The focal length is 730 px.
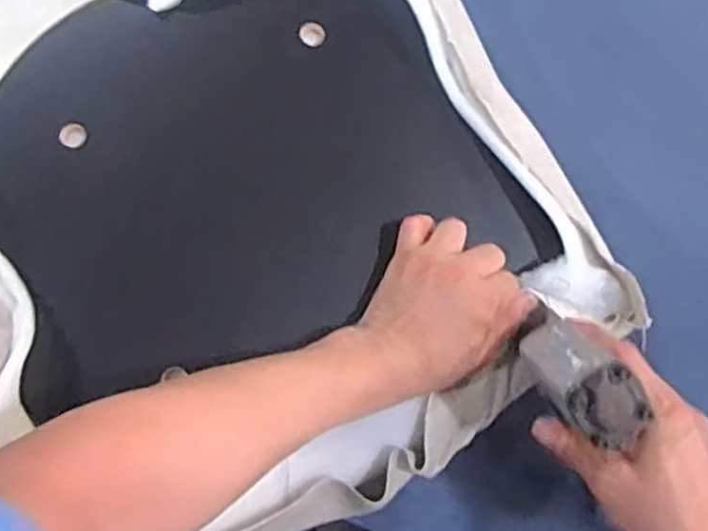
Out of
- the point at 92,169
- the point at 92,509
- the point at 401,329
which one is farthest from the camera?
the point at 92,169

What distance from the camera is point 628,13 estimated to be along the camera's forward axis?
72.3cm

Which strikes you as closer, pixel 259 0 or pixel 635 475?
pixel 635 475

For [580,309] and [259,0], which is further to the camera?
[259,0]

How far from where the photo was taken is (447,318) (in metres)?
0.51

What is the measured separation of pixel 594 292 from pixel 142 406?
1.108 ft

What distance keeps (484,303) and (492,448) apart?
0.602 ft

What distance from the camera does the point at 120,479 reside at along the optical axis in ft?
1.27

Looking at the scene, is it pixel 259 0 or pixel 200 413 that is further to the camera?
pixel 259 0

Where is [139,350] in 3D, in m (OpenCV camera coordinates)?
(-0.167, 0.066, 0.565)

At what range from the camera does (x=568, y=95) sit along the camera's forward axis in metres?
0.73

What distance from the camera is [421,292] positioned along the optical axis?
1.720ft

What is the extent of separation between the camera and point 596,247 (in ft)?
1.85

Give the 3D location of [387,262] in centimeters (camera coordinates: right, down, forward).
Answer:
(2.5, -0.3, 56.4)

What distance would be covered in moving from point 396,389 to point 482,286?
95 mm

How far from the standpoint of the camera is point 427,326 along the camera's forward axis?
51.4 cm

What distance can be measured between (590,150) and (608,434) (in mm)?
374

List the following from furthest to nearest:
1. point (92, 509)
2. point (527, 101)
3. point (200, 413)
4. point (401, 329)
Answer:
1. point (527, 101)
2. point (401, 329)
3. point (200, 413)
4. point (92, 509)

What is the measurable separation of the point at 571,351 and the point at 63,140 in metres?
0.42

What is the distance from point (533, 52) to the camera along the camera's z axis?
2.375ft

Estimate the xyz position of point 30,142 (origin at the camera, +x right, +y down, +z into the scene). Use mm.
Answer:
(-263, -100, 573)

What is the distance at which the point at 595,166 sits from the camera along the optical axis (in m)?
0.73

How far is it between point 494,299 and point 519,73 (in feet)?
1.00
